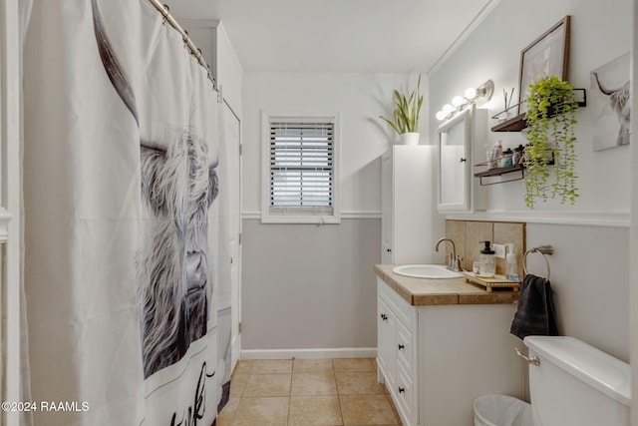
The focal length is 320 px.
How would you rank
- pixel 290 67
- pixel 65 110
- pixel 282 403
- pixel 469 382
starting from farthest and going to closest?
pixel 290 67 → pixel 282 403 → pixel 469 382 → pixel 65 110

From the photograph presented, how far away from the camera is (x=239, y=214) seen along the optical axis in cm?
270

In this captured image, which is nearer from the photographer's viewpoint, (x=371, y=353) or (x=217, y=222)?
(x=217, y=222)

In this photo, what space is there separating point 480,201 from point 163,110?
1.77 meters

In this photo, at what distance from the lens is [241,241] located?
9.00 feet

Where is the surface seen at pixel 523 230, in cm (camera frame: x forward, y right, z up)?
(158, 102, -9)

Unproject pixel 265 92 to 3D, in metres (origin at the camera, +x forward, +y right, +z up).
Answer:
(2.80, -0.47, 1.06)

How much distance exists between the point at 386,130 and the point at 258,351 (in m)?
2.23

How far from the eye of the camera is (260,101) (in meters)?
2.79

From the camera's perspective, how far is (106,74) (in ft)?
2.84

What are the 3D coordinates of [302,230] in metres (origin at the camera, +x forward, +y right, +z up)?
(2.79, -0.14, -0.16)

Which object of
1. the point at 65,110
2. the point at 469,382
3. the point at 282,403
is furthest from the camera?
the point at 282,403

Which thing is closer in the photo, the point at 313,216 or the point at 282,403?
the point at 282,403

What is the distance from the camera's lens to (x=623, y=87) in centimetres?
108

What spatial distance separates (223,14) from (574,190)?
210 centimetres

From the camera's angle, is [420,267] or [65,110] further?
[420,267]

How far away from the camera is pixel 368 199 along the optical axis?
9.25 feet

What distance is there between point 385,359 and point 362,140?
5.77 feet

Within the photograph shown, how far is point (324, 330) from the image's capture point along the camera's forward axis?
2.80m

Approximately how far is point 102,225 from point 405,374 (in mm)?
1584

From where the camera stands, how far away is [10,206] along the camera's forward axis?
0.65 metres

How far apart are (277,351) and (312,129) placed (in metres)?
1.97

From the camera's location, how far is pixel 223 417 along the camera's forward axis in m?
2.01
